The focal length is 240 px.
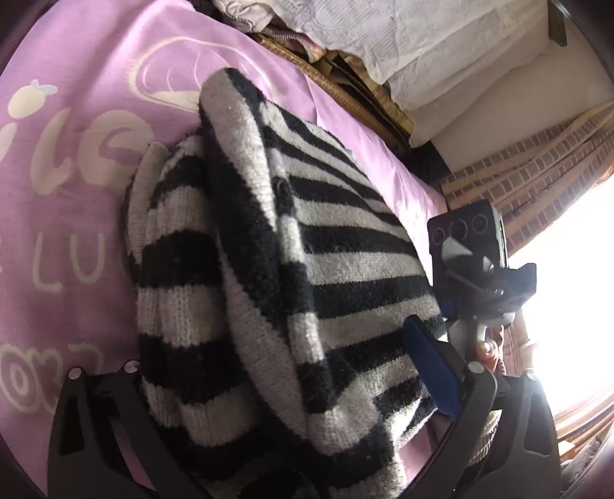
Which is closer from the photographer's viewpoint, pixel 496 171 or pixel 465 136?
pixel 496 171

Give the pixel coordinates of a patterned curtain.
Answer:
(537, 177)

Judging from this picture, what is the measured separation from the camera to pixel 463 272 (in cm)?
8.5

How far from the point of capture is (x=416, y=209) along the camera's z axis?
44.7cm

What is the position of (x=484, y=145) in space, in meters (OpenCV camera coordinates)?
(0.688, -0.410, 0.636)

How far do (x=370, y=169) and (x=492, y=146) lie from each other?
0.738 meters

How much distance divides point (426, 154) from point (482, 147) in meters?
0.246

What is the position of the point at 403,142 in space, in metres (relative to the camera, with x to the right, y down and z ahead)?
(0.366, -0.401, 0.744)

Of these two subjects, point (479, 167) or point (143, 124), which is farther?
point (479, 167)

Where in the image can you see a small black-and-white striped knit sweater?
(291, 276)

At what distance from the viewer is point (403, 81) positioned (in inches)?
17.53

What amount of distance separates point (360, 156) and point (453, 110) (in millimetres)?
684

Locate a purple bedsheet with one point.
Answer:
(69, 184)

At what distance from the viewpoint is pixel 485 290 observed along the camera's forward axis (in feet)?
0.277

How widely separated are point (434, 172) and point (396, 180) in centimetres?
56.9

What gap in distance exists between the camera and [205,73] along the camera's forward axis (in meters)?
0.151

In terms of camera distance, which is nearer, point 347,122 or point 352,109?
point 347,122

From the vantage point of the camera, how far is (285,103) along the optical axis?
0.725 feet

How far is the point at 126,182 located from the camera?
87mm

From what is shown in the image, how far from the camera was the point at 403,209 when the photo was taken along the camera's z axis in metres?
0.390
